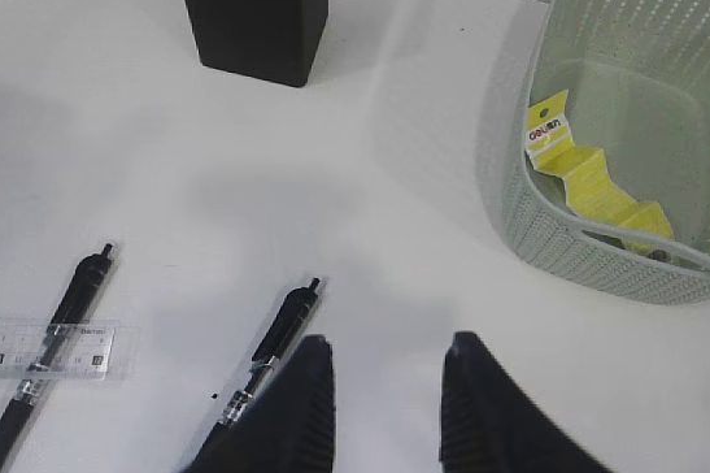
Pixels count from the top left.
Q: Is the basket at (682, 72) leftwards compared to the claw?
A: no
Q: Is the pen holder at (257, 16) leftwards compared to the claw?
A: yes
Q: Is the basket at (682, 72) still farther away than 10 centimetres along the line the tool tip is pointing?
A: yes
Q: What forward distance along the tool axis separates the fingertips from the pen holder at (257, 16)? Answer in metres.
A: 0.302 metres
